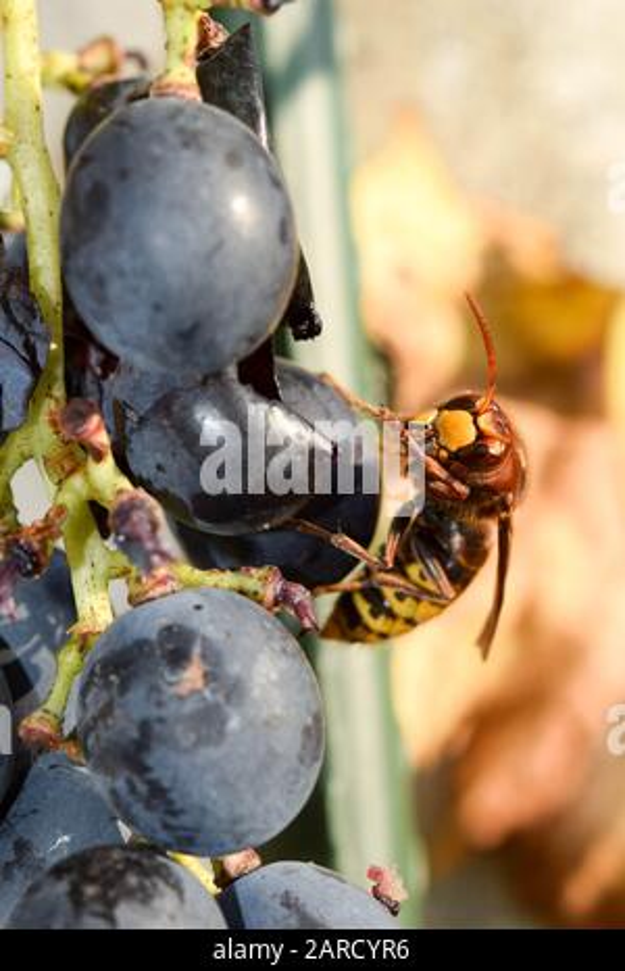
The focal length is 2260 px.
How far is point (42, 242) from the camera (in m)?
0.166
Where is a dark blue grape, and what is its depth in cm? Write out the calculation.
Position in the image: (178, 236)
Endpoints: (153, 98), (203, 374)
Apparent size = √((203 − 153)² + (374 − 98)²) = 280 px
Physical size ≈ 1.9 cm
Depth = focal length × physical size ÷ apparent size = 2260 × 1.9 ÷ 280 = 15.3 cm
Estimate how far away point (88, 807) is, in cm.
17.1
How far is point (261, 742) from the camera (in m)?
0.156
